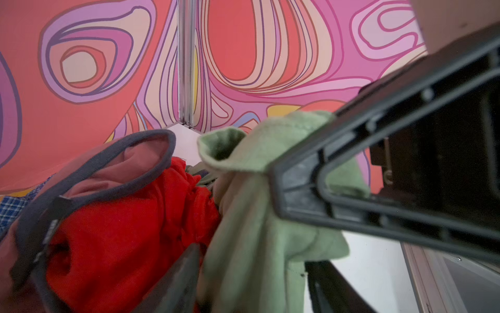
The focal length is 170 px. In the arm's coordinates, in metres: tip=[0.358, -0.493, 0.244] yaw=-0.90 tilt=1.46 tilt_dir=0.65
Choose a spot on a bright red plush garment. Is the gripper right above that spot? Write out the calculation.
Bright red plush garment: at (120, 241)
Spot straight below the gripper: (250, 254)
Gap right in the picture ≈ -0.083 m
Gap up in the picture ≈ 0.020 m
Picture right, in the arm's axes = (cos(yaw), sin(yaw)) = (cos(-0.90), sin(-0.90)) = (0.622, -0.783)
Picture up, in the arm's axes = (-sin(yaw), cos(yaw)) = (0.783, 0.622)
Move = gap right * picture right + gap up * picture up = -0.083 * (0.622, -0.783) + 0.020 * (0.783, 0.622) = (-0.036, 0.077) m
Goal = tip + move = (0.358, -0.493) + (-0.036, 0.077) = (0.322, -0.416) m
Distance to move = sqrt((-0.036)^2 + 0.077^2) = 0.085 m
Lined up (within 0.02 m)? 0.085 >= 0.02, so no
